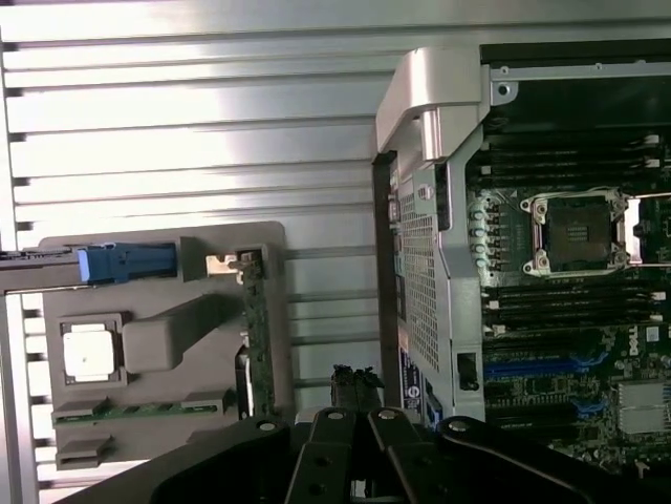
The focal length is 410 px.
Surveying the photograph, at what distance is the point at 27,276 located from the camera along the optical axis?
8.57 inches

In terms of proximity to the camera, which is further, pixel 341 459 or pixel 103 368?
pixel 103 368

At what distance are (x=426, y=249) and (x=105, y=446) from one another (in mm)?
329

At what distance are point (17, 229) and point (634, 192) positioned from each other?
0.557m

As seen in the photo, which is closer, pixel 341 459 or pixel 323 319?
pixel 341 459

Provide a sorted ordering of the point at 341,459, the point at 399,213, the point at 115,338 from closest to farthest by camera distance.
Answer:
the point at 341,459 < the point at 399,213 < the point at 115,338

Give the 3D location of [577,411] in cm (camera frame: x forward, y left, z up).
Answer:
(36.7, -21.8, -13.8)

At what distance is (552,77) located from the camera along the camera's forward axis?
0.703 feet

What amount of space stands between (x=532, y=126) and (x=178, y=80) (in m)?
0.309

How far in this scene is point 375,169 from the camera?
0.360 meters

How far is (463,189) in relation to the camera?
228mm

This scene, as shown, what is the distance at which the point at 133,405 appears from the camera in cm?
36.6

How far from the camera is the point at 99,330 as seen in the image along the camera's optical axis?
1.158 ft

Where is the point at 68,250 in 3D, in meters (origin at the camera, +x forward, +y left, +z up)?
(0.221, 0.144, 0.003)

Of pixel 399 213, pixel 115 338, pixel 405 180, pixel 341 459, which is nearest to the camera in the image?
pixel 341 459

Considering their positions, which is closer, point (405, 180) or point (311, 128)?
point (405, 180)

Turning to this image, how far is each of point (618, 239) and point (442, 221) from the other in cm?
23.2

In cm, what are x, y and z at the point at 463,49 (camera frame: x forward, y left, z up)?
(20.9, -6.6, 10.6)

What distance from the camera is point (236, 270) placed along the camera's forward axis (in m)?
0.253

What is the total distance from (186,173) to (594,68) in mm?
316

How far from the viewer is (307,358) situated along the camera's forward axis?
1.252 feet

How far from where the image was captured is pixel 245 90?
0.373 meters

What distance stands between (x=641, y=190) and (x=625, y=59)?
19.9cm
